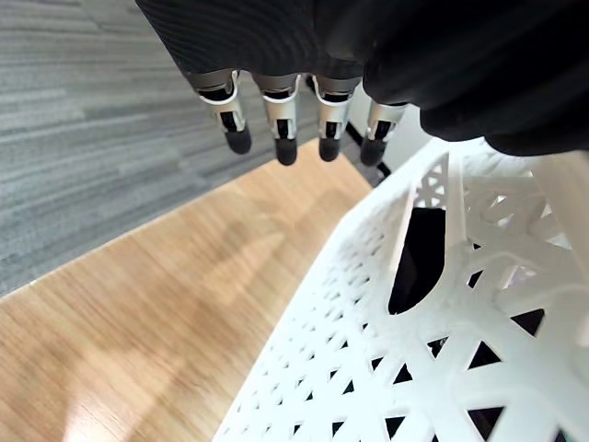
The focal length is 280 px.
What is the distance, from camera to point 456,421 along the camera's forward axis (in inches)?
2.91

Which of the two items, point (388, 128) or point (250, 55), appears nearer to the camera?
point (250, 55)

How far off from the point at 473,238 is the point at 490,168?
46mm

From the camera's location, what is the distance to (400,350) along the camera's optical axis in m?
0.104

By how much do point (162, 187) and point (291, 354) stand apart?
61.1 cm

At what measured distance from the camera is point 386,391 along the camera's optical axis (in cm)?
9.6

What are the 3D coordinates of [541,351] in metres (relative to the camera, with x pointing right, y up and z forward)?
(0.061, -0.031, 0.071)

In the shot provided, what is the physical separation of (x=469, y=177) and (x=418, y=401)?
111 mm

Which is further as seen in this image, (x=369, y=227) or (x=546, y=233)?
(x=369, y=227)

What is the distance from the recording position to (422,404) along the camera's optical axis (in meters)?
0.084

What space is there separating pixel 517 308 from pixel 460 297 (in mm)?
18

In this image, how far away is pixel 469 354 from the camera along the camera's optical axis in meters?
0.085

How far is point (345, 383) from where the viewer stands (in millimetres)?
111

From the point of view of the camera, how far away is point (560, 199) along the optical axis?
0.094 meters

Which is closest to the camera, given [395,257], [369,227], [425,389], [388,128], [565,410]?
[565,410]

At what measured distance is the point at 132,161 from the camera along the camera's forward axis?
636mm

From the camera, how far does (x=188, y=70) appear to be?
7.6cm

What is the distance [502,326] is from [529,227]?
0.040m

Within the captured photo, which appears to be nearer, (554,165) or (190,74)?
(190,74)

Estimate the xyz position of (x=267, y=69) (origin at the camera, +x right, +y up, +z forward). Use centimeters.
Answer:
(-0.9, 4.2, 7.2)

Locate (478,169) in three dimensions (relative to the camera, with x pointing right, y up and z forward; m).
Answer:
(0.090, 0.031, 0.143)

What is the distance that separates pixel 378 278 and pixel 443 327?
0.049 metres

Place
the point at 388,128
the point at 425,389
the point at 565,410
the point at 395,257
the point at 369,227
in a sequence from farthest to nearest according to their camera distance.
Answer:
the point at 369,227 > the point at 395,257 > the point at 388,128 > the point at 425,389 > the point at 565,410
